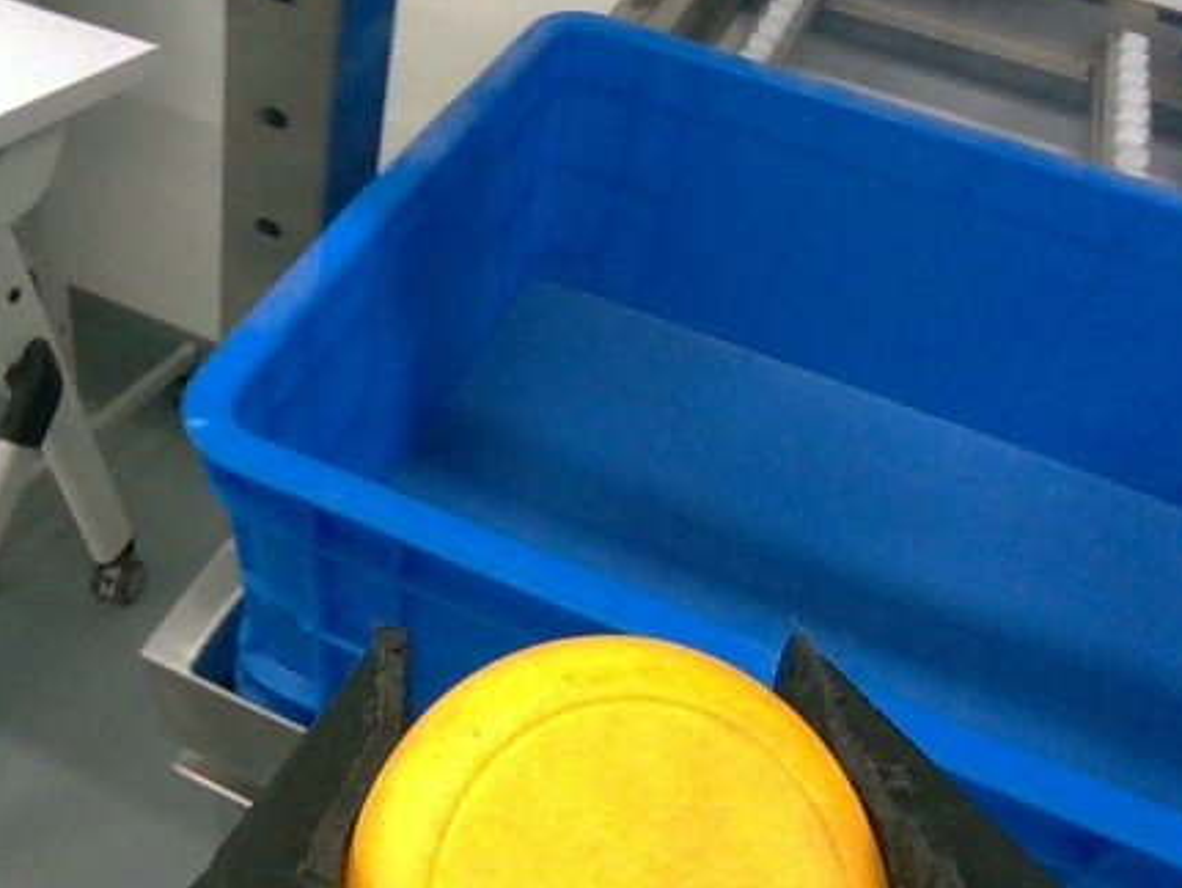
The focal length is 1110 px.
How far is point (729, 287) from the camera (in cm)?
58.4
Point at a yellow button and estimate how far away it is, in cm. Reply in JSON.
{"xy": [614, 870], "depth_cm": 7.0}
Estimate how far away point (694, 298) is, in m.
0.598
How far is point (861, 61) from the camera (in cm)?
108.6
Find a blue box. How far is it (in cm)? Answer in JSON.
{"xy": [377, 218], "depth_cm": 40.2}
